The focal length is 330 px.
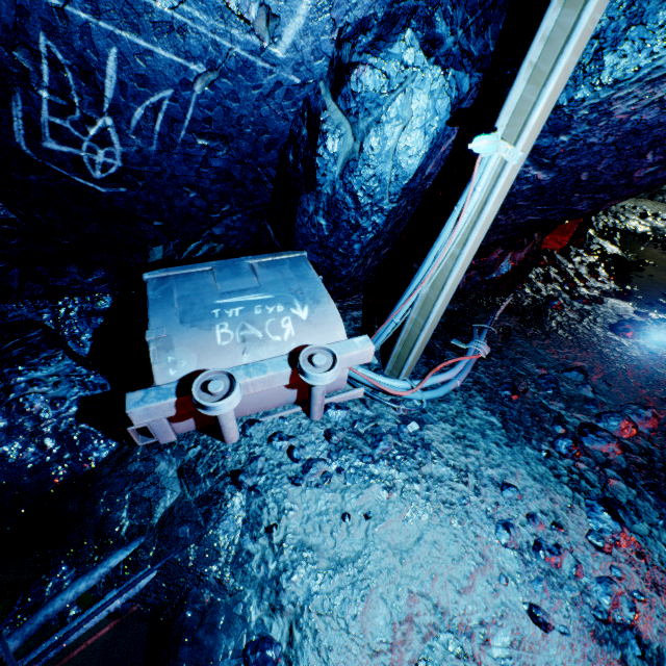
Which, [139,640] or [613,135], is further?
[613,135]

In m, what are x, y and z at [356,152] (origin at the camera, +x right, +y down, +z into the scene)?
(0.16, -1.23, 2.27)

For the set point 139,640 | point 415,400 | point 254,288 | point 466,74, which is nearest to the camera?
point 139,640

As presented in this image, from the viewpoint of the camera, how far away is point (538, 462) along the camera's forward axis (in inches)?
102

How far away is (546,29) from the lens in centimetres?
155

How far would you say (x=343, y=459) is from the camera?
2375mm

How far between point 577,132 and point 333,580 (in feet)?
9.84

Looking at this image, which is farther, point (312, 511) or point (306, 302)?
point (306, 302)

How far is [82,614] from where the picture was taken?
162cm

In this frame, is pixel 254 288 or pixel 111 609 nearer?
pixel 111 609

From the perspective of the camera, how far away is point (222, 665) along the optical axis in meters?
1.54

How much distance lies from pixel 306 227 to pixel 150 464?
2.12 m

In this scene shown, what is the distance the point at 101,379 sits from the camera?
2.44 meters

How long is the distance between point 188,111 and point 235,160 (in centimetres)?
48

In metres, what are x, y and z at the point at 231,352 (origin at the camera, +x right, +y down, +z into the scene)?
(-0.68, 0.13, 2.23)

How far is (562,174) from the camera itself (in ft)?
8.29

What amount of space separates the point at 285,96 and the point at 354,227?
0.99 metres

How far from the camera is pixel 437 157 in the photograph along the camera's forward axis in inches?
94.7

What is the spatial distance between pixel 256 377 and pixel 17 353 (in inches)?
66.0

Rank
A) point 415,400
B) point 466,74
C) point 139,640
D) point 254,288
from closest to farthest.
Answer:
1. point 139,640
2. point 466,74
3. point 254,288
4. point 415,400

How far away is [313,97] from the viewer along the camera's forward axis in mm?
2145

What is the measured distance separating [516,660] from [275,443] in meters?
1.72

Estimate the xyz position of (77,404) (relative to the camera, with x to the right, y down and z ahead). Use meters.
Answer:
(-1.75, 0.49, 2.28)
